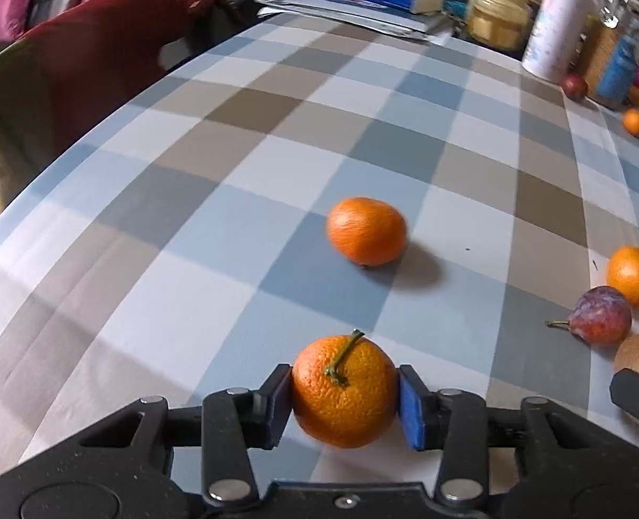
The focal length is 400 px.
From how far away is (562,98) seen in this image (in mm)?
416

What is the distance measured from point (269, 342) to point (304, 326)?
0.78 inches

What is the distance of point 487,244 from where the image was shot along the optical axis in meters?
0.237

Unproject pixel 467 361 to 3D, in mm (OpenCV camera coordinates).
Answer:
(75, 51, 185)

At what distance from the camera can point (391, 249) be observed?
203 millimetres

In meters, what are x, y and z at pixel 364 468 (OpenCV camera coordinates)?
(0.018, 0.089, 0.151)

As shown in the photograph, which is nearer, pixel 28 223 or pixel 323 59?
pixel 28 223

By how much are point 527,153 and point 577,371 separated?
0.691 ft

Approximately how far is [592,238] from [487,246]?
0.338ft

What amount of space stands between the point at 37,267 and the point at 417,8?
0.581 meters

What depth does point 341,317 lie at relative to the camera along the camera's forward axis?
0.652ft

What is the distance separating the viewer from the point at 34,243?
0.722ft

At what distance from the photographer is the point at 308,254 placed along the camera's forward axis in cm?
22.3

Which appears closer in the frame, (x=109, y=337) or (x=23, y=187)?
(x=109, y=337)

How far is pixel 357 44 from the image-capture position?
44.0 centimetres

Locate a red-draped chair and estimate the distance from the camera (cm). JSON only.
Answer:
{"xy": [95, 43], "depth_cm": 34.3}

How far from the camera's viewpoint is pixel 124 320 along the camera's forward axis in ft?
0.622

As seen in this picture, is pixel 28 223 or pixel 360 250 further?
pixel 28 223

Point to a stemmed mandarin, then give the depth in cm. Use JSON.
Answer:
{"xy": [344, 388], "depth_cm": 12.6}
